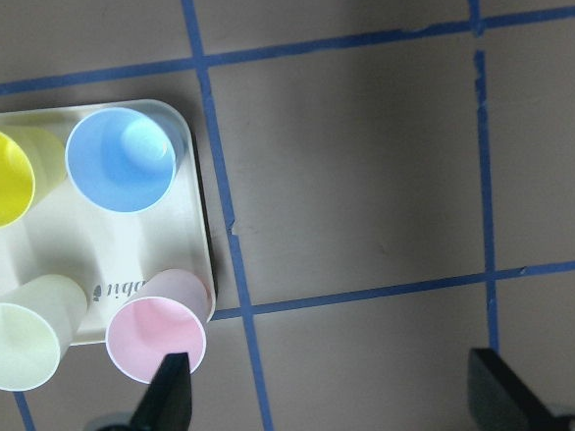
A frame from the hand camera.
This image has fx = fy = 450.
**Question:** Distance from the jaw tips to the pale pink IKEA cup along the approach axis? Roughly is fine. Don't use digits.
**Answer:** eleven inches

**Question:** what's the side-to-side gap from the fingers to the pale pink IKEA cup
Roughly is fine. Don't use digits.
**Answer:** left by five inches

